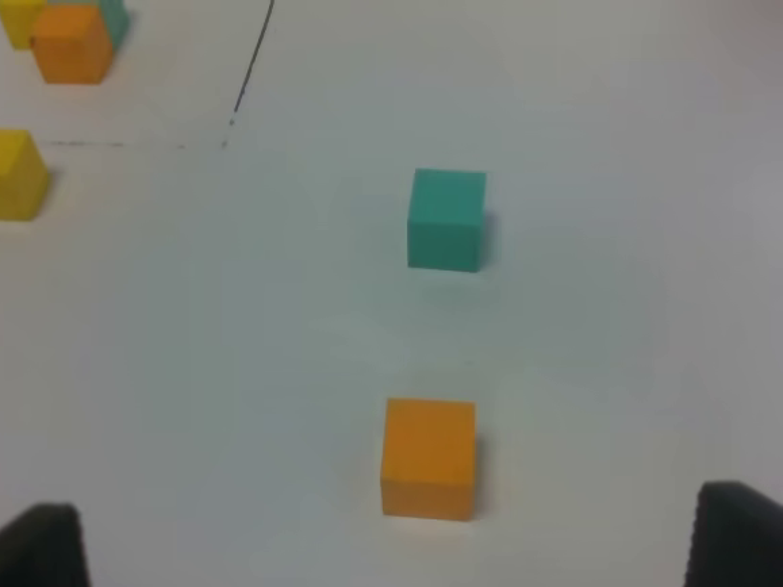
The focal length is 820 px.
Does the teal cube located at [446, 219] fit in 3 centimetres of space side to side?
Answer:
no
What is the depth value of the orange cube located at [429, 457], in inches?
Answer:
14.0
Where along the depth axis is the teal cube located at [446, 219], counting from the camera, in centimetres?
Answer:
44.1
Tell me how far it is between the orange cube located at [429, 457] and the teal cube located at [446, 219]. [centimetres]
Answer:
14.3
